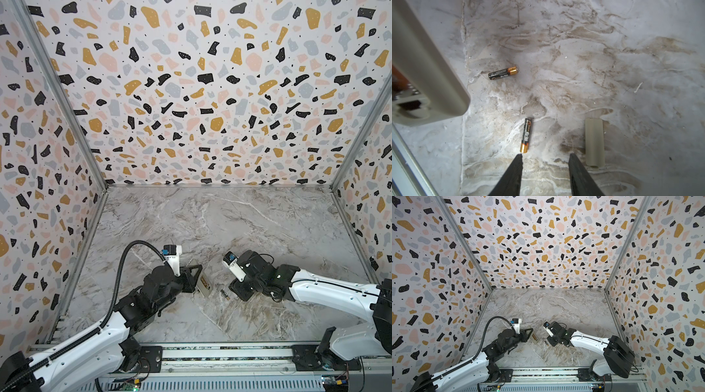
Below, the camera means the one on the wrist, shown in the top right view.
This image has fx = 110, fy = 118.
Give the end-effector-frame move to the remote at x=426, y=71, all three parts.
Left 0.066 m, up 0.072 m, back 0.000 m

